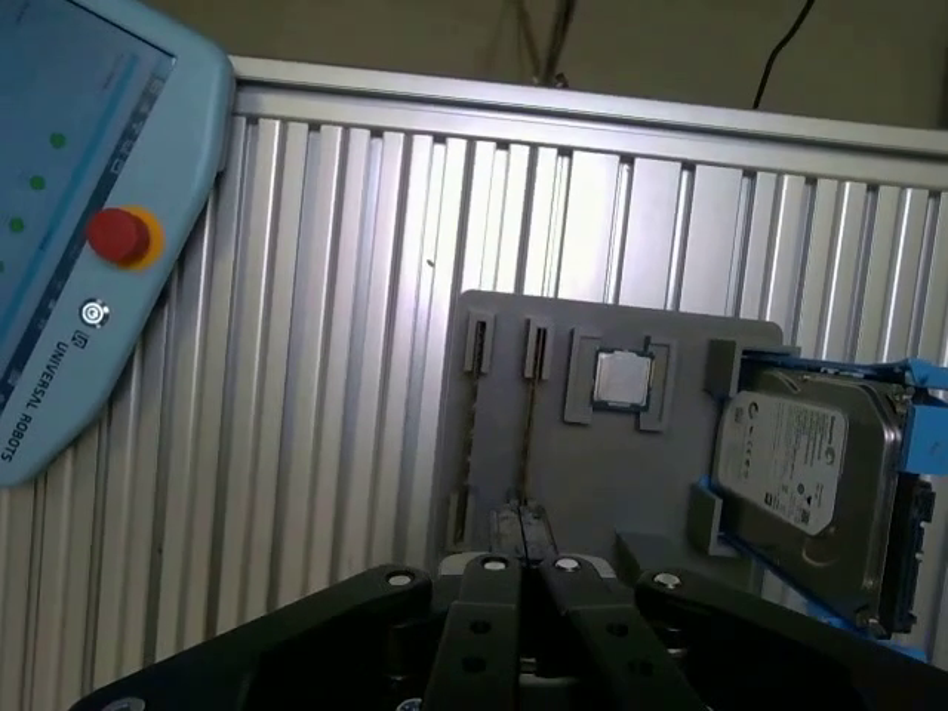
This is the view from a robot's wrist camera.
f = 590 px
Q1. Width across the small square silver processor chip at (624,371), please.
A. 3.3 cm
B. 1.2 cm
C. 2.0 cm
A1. A

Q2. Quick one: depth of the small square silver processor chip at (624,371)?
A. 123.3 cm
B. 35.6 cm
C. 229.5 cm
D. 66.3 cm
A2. B

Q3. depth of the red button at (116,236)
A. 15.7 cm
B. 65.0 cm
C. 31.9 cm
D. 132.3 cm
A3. C

